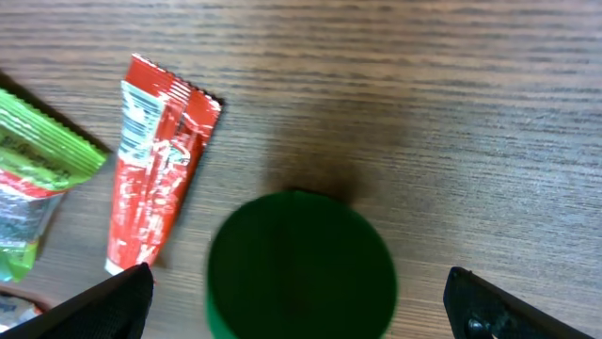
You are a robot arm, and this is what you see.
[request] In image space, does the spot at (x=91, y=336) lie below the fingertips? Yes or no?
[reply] Yes.
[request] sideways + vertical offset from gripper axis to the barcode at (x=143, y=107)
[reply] 56 millimetres to the left, then 46 millimetres up.
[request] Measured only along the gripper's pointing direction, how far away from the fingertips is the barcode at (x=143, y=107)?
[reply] 37 millimetres.
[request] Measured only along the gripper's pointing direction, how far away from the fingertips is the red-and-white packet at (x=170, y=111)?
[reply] 37 millimetres.
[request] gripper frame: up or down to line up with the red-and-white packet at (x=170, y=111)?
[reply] Up.
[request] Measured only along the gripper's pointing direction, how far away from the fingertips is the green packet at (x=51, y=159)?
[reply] 46 millimetres.
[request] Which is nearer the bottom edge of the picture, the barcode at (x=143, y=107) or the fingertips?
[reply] The fingertips.
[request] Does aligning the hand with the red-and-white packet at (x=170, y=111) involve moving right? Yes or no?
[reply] No.
